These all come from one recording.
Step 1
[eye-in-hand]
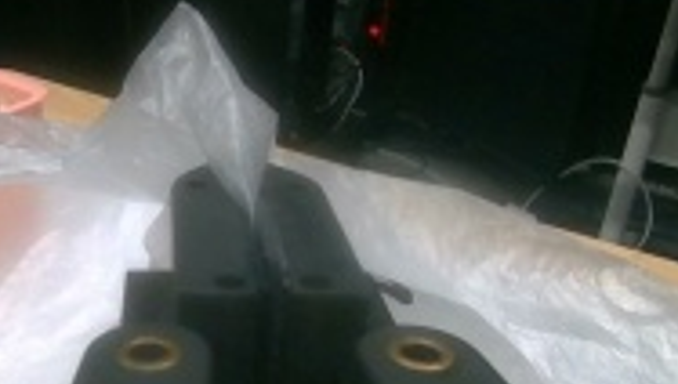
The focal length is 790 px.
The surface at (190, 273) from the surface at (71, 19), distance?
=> 4.6 feet
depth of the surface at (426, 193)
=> 1.7 feet
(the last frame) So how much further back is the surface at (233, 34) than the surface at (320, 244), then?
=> 4.9 feet
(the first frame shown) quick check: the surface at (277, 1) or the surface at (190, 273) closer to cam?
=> The surface at (190, 273)
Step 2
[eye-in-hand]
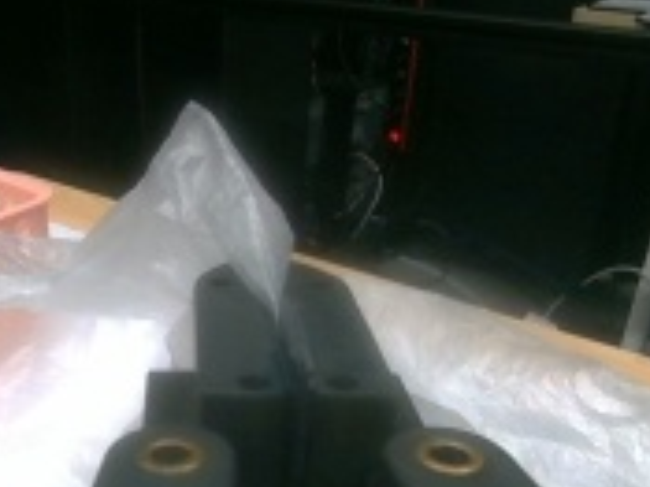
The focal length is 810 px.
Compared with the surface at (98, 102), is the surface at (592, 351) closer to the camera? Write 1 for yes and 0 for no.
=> 1
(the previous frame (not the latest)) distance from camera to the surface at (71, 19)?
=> 4.5 feet
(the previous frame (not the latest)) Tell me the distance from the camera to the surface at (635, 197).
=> 5.6 feet
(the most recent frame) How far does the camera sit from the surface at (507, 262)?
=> 6.3 feet
